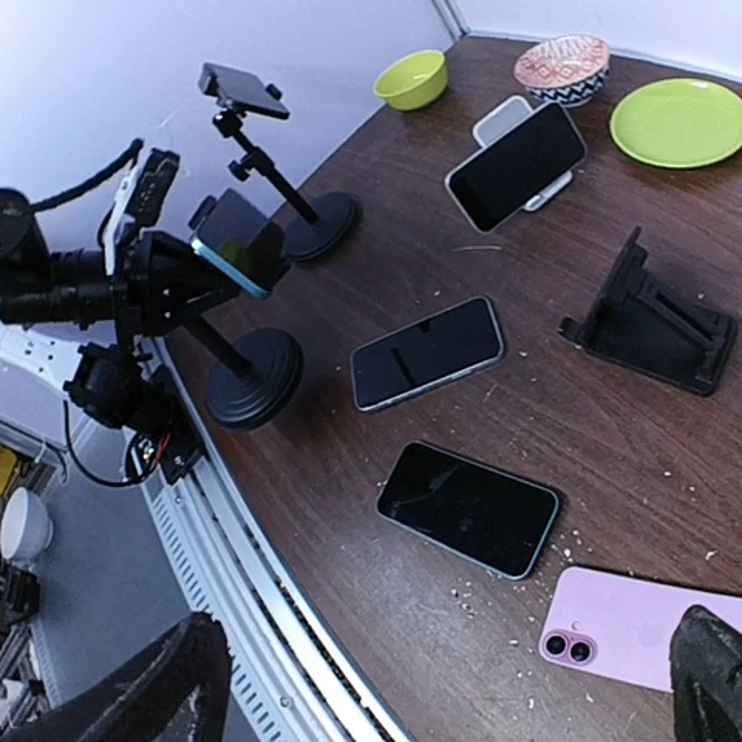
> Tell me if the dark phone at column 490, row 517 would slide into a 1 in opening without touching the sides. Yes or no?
No.
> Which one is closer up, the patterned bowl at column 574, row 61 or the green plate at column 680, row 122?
The green plate sits closer.
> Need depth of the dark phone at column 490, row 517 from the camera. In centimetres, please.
Somewhere near 38.1 cm.
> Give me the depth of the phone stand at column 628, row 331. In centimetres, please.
40.1 cm from the camera.
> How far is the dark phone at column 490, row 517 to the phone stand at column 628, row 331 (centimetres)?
That's roughly 18.1 cm.
